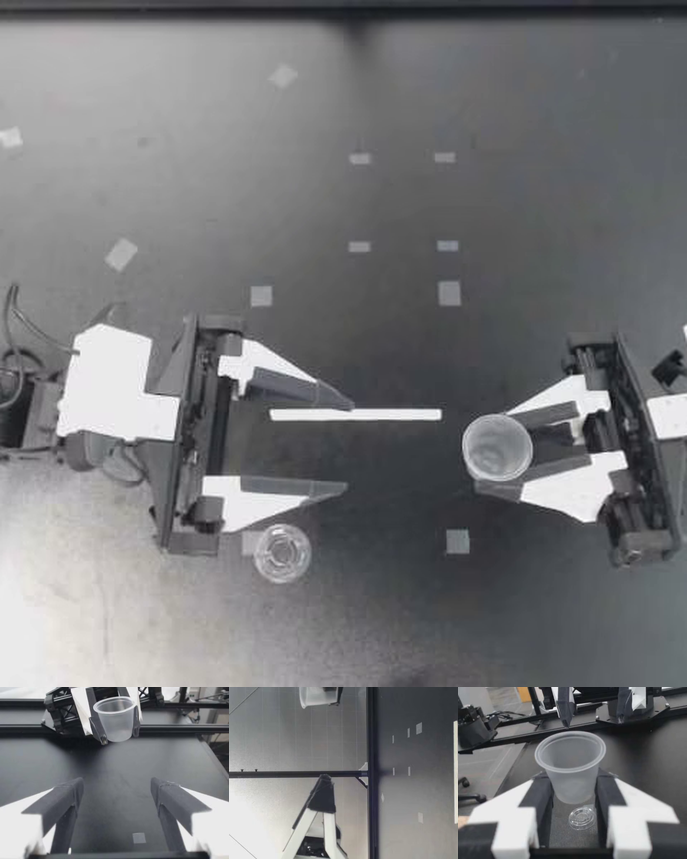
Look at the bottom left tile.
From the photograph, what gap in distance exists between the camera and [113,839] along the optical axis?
1.126ft

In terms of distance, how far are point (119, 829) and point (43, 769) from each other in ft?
0.699

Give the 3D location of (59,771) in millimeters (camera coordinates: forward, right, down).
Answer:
(463, -125, 0)

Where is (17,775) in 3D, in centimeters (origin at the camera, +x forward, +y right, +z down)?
(45.0, -20.6, 0.7)

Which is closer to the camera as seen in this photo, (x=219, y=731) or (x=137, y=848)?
(x=137, y=848)

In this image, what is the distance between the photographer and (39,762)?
0.484m

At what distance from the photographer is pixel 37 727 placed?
0.573 meters

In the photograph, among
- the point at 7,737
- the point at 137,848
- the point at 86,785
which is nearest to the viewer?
the point at 137,848

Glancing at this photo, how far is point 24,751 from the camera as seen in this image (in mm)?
516

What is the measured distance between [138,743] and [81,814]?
250 mm

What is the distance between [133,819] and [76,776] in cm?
15.2

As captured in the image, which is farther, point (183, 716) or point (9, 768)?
point (183, 716)

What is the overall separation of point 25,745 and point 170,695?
0.507 m

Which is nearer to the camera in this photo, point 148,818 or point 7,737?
point 148,818

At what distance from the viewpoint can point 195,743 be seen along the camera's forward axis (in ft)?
1.854

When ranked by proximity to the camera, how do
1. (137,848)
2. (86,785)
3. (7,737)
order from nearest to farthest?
1. (137,848)
2. (86,785)
3. (7,737)

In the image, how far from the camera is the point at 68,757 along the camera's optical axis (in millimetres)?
503

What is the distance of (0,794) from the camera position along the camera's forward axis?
40.8 centimetres

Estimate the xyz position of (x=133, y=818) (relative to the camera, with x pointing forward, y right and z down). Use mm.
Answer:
(375, 20, 76)

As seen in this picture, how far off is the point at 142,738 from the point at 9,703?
1.431ft

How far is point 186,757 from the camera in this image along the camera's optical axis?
516 millimetres

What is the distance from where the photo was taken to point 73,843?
0.336 m

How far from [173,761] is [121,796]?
15.7cm
